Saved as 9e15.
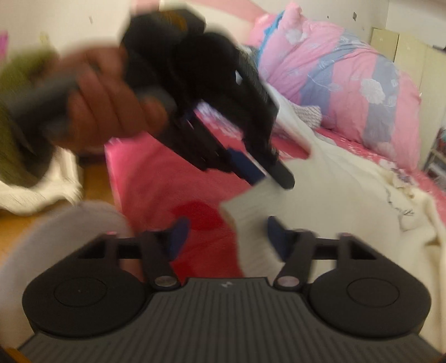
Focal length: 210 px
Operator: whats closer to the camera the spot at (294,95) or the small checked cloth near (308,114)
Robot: The small checked cloth near (308,114).
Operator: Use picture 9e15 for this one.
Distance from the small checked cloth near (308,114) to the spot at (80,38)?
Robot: 1015 millimetres.
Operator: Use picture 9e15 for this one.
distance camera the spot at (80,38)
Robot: 628 millimetres.
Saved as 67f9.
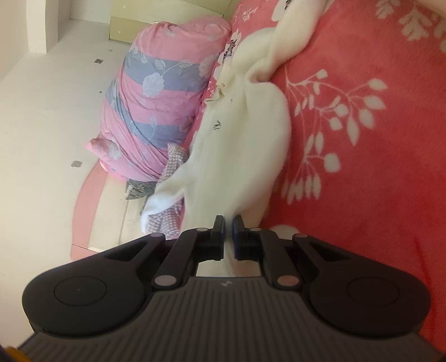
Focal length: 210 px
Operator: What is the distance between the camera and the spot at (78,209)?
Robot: 1082 millimetres.
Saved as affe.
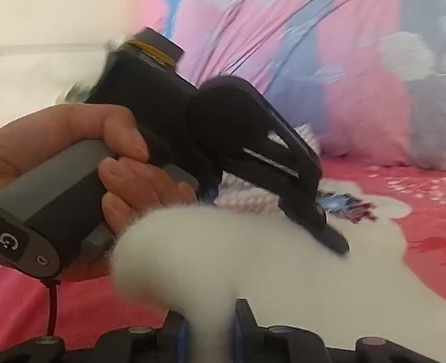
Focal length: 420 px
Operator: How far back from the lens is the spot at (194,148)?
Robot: 255 millimetres.
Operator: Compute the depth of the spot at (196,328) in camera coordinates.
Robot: 113 millimetres.
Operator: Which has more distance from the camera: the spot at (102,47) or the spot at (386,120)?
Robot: The spot at (102,47).
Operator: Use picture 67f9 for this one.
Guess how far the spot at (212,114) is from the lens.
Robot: 587 millimetres.
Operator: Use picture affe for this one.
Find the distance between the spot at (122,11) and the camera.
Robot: 1054 millimetres.
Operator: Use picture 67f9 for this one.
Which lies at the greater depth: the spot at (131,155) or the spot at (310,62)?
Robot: The spot at (131,155).
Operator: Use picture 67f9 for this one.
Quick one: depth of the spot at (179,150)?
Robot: 798 millimetres.
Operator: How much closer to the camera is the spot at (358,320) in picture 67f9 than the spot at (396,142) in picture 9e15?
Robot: 621 millimetres.
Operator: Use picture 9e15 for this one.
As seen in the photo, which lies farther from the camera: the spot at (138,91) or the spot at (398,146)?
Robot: The spot at (398,146).
